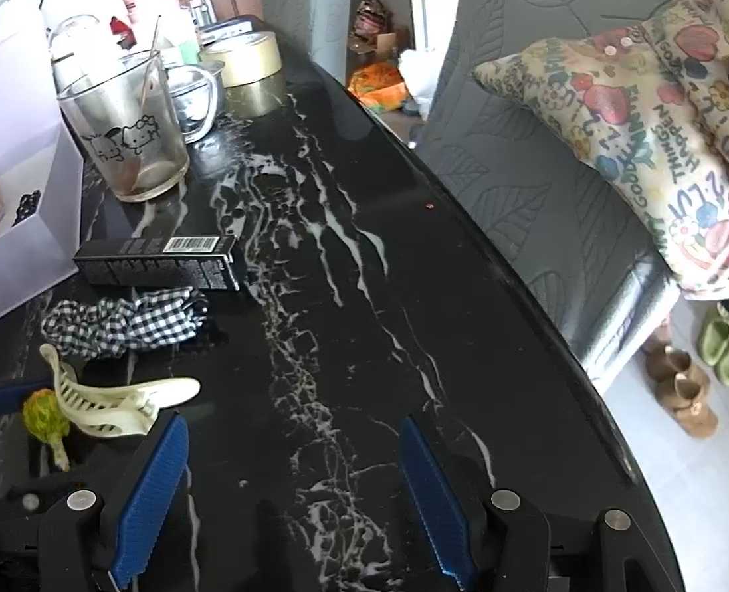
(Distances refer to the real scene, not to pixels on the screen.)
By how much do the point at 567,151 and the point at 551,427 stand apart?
0.28 meters

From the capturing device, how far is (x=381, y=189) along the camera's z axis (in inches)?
10.66

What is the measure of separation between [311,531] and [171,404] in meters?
0.09

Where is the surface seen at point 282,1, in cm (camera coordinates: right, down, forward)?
(-14.2, -61.7, 68.3)

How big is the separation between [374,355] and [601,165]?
0.20 m

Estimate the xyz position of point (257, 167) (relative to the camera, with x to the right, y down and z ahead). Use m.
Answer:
(-0.082, -0.103, 0.305)

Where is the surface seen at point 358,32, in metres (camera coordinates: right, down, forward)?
(0.029, -1.541, 2.055)

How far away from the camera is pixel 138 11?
0.41 m

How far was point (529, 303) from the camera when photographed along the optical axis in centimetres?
20.3

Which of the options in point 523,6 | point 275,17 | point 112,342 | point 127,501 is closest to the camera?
point 127,501

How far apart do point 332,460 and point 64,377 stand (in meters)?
0.14

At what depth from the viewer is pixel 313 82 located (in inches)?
16.81

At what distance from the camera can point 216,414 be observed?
0.558ft

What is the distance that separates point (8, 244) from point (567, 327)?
447mm

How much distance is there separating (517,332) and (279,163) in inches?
8.58

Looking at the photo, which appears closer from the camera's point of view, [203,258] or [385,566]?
[385,566]

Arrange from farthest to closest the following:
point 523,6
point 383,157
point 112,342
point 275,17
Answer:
point 275,17
point 523,6
point 383,157
point 112,342

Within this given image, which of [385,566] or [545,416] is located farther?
[545,416]

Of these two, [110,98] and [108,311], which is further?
[110,98]

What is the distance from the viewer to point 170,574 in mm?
121

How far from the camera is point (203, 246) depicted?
0.21 meters

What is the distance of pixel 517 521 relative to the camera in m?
0.07

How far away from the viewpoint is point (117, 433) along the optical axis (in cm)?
15.5
